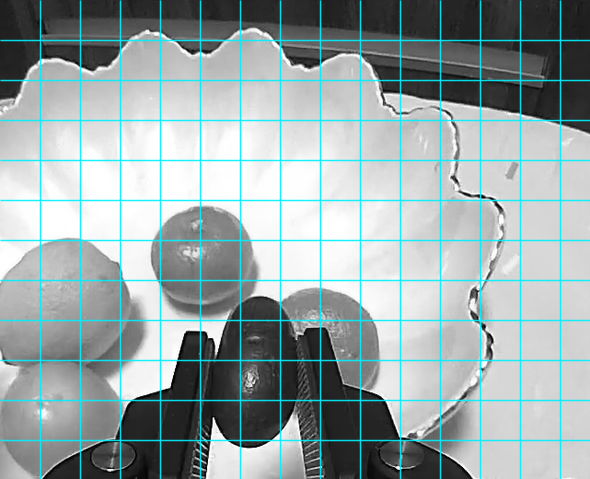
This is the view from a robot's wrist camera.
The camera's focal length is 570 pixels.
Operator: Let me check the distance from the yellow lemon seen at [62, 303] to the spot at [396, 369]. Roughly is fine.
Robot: Roughly 13 centimeters.
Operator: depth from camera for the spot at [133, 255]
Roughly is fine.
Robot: Roughly 29 centimeters.
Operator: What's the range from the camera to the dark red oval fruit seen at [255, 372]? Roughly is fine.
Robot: Roughly 11 centimeters.
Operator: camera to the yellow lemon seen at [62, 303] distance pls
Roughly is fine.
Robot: Roughly 20 centimeters.
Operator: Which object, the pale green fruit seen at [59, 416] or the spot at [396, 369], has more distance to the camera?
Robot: The spot at [396, 369].
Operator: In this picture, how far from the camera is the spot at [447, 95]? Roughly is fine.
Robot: Roughly 56 centimeters.
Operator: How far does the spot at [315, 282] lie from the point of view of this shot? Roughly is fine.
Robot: Roughly 27 centimeters.
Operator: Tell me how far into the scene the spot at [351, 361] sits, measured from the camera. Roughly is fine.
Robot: Roughly 20 centimeters.
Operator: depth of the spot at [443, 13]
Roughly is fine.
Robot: Roughly 50 centimeters.
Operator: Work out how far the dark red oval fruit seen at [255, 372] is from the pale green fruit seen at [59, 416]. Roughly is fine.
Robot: Roughly 11 centimeters.
